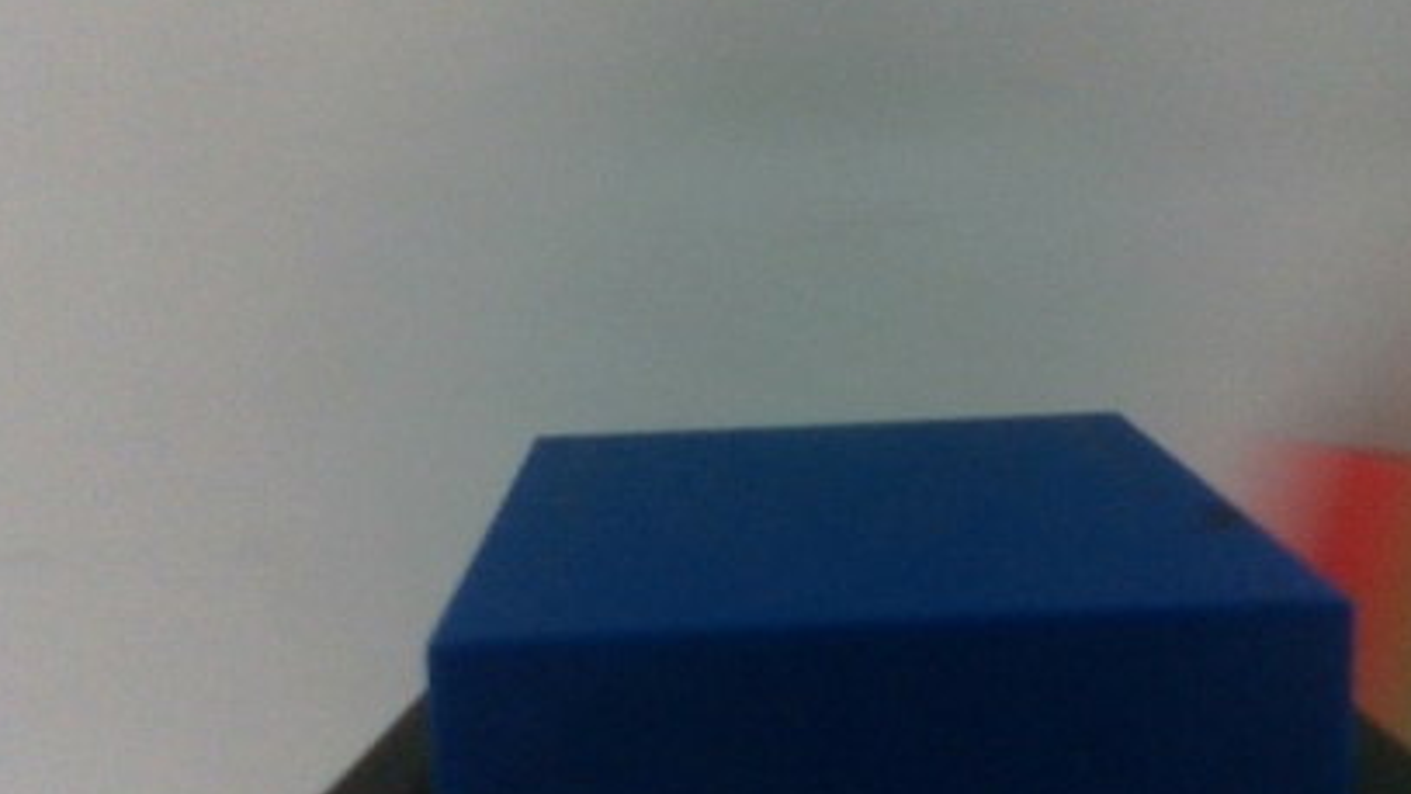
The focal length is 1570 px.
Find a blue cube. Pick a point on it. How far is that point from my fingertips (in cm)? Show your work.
Where the fingertips would meet: at (869, 791), depth ≈ 11.9 cm
Blue cube: at (892, 681), depth ≈ 9.0 cm
Ahead = object depth - fingertip depth = 9.0 - 11.9 = -2.9 cm
Right of the fingertips ≈ 0.0 cm
Down from the fingertips ≈ -1.4 cm
Distance = √(ahead² + right² + down²) = √((-2.9)² + 0.0² + (-1.4)²) = 3.2 cm
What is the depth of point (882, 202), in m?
0.231
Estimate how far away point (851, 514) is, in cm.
11.4
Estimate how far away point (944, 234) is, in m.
0.233
